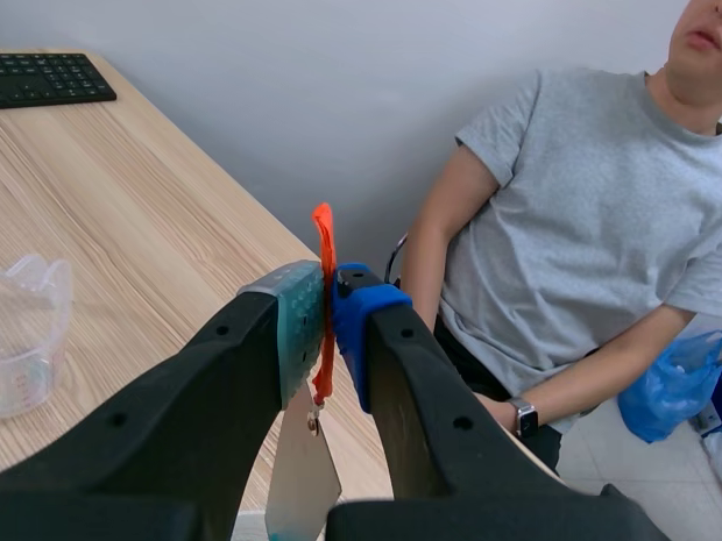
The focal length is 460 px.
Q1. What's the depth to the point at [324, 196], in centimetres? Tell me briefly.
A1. Roughly 104.4 cm.

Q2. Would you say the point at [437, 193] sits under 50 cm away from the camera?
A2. no

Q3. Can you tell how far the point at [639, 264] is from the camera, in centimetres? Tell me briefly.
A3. That's 71.4 cm.

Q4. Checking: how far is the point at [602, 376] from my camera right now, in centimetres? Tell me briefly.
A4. The camera is 76.2 cm from the point at [602, 376].

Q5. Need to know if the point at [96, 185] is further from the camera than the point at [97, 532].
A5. yes

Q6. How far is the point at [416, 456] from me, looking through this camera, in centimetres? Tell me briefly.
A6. 6.9 cm.

